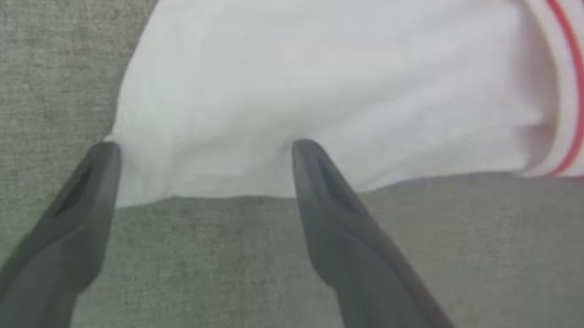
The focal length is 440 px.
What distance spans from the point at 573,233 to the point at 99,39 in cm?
18.9

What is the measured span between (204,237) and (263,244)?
19 mm

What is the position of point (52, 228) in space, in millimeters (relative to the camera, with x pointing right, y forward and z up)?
(-42, 71, -12)

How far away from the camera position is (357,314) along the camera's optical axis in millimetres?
75

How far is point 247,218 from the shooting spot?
0.135m

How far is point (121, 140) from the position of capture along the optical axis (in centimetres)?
11.3

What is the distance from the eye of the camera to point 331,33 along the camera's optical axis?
127mm

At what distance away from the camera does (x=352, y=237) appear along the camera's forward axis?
3.15 inches

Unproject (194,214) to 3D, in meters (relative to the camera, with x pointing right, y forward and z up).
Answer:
(-0.029, 0.128, -0.015)

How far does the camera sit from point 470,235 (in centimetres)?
16.8

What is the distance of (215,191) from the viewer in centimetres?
12.6

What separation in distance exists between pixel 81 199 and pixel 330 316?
99 millimetres

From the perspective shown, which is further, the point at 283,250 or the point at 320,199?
the point at 283,250

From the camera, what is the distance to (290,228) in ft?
0.462

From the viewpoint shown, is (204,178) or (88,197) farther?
(204,178)

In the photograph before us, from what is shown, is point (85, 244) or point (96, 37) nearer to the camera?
point (85, 244)

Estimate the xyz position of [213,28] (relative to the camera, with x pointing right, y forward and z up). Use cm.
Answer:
(-2.3, 12.0, 3.9)

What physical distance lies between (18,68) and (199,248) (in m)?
0.073

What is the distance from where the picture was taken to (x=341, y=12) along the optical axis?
0.421 feet

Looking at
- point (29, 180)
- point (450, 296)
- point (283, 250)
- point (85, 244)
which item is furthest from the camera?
point (450, 296)

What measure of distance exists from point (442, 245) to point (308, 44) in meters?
0.087

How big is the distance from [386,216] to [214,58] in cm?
7.8

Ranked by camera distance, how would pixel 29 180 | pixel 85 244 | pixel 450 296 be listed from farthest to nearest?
pixel 450 296, pixel 29 180, pixel 85 244
